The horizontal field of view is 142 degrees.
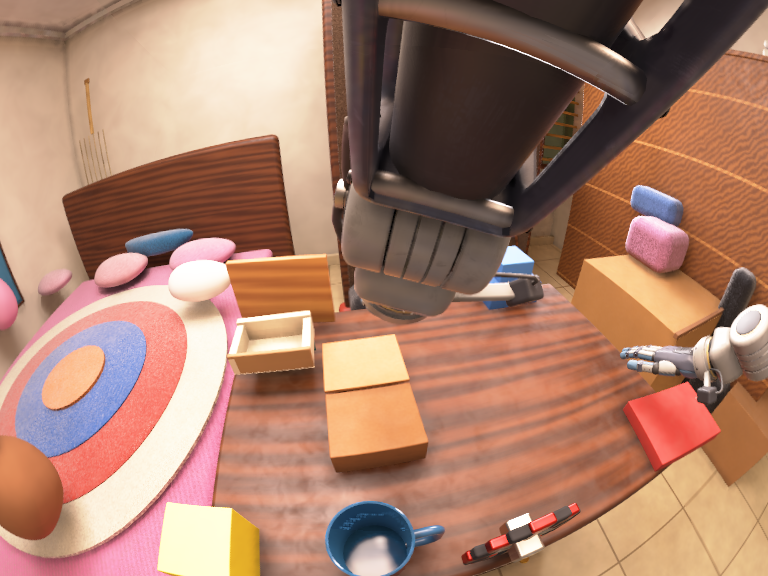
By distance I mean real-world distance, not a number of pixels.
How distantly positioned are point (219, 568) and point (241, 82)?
100.52 inches

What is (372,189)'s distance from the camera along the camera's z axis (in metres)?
0.095

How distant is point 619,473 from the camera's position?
0.314 metres

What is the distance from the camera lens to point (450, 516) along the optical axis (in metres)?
0.314

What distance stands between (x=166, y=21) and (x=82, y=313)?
7.217 ft

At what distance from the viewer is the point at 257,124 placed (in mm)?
1965

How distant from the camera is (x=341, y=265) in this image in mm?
1703

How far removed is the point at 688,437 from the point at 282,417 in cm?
70.9

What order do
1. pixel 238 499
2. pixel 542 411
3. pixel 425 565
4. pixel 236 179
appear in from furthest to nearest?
pixel 236 179, pixel 542 411, pixel 238 499, pixel 425 565

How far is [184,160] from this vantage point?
1.472 meters

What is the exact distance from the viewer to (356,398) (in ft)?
1.426

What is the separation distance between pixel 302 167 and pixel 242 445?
2197 mm

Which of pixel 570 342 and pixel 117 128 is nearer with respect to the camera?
pixel 570 342

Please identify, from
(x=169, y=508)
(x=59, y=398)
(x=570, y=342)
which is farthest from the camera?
(x=59, y=398)

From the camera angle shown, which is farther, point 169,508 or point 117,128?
point 117,128

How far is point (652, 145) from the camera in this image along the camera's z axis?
1.181 metres

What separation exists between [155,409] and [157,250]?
47.20 inches

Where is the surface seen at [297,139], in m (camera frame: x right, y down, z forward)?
(-0.654, -1.123, 2.092)

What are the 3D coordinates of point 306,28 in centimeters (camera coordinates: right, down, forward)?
(-56.4, -188.8, 164.3)

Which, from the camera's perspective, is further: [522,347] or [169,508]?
[522,347]

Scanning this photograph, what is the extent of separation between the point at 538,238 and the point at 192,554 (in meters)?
3.288

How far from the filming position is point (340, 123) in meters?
1.295

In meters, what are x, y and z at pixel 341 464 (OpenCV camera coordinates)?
(-0.057, 0.235, 0.363)
